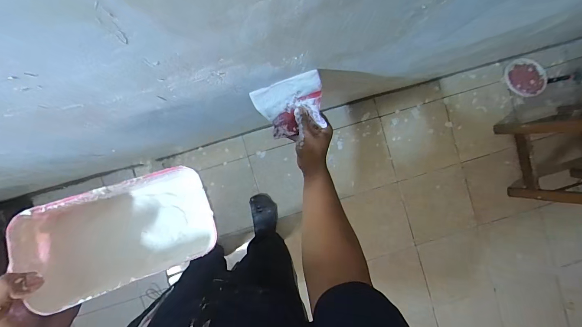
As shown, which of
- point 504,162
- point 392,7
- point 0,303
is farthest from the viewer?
point 504,162

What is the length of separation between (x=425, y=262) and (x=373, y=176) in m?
0.433

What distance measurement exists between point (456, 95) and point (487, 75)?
14.3cm

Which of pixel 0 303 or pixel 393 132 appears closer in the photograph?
pixel 0 303

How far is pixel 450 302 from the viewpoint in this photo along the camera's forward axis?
1.229 metres

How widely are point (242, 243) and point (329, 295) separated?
881mm

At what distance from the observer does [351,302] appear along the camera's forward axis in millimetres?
342

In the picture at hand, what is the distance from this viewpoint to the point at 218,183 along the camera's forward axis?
120.6 cm

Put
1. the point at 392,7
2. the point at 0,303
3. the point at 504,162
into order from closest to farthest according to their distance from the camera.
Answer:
the point at 0,303, the point at 392,7, the point at 504,162

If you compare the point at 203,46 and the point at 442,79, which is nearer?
the point at 203,46

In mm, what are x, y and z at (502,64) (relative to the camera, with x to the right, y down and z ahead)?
(912, -428, 1234)

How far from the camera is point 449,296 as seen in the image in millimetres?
1228

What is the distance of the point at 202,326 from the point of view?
382 millimetres

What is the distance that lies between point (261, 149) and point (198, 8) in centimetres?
100.5

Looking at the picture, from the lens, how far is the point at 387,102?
121.8cm

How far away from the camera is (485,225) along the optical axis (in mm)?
1300

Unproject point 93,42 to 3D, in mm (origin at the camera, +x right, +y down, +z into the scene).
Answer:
(-145, -89, 210)

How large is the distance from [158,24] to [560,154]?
1.530 metres

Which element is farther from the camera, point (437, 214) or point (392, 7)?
point (437, 214)

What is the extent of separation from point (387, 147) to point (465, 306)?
2.531 feet

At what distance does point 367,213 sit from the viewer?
1222 mm

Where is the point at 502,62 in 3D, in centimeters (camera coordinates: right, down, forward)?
(91.2, -43.4, 123.0)

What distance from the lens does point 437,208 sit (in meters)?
1.193
